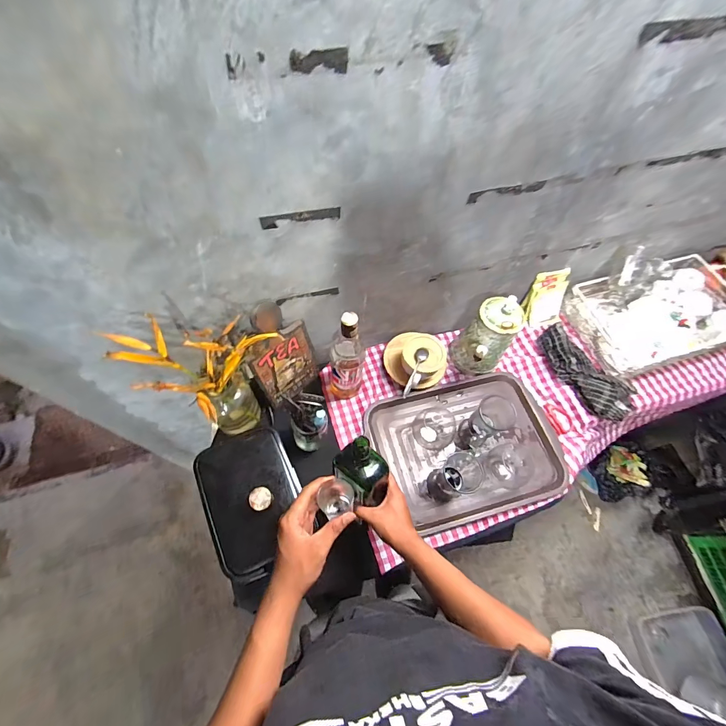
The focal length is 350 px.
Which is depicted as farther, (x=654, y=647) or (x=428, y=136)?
(x=654, y=647)

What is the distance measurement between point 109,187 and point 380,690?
59.3cm

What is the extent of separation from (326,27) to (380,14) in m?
0.055

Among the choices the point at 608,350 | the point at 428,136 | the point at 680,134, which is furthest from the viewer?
the point at 608,350

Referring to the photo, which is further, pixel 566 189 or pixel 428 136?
pixel 566 189

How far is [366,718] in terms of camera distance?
277 mm

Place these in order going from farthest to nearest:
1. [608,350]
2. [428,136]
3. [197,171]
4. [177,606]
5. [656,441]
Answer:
[656,441]
[177,606]
[608,350]
[428,136]
[197,171]

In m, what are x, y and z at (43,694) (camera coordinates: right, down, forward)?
(-1.031, 1.066, 1.072)

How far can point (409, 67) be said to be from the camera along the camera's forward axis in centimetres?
38.6

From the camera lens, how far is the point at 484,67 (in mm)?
415

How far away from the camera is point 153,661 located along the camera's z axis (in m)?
1.156

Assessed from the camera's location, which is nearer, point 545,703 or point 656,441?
point 545,703

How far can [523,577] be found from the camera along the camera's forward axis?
4.519 feet

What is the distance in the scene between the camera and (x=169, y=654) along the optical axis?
116.9cm

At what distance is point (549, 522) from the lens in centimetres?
147.4

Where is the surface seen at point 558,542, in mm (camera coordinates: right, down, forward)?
(802, 739, 1454)

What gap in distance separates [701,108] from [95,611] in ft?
6.817

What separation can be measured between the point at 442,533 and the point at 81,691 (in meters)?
1.358

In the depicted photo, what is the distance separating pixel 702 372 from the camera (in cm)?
95.4

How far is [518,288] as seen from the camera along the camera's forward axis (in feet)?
2.909

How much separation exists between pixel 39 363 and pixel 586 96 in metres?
0.985

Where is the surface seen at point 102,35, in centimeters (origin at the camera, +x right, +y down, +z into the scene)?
(-22.4, -28.0, 28.9)

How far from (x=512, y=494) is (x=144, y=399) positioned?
87.1cm
